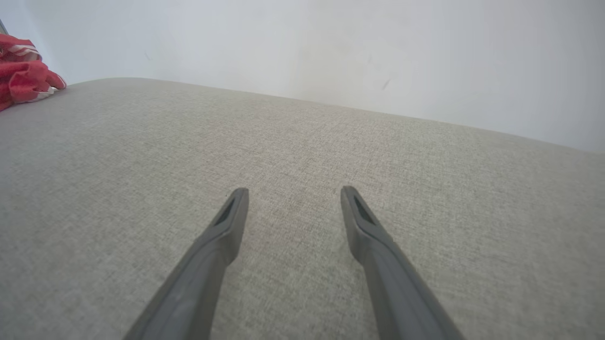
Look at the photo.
Query: The pale wall near (x=331, y=46) closer than the surface at (x=176, y=45)? Return JSON.
Result: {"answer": true}
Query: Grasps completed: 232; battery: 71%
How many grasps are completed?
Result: 232 grasps have been completed.
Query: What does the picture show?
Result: Two grey gripper fingers are held over a mostly empty grey-beige surface, with a pale wall behind and crumpled red material at the far left.
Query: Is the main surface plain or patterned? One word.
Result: Plain
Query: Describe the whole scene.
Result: A broad, plain grey-beige surface with a fine texture fills most of the view, with a pale wall behind it. Two grey gripper fingers reach in from the bottom edge, with nothing between them. Some crumpled red material with a bit of white sits at the upper left edge.
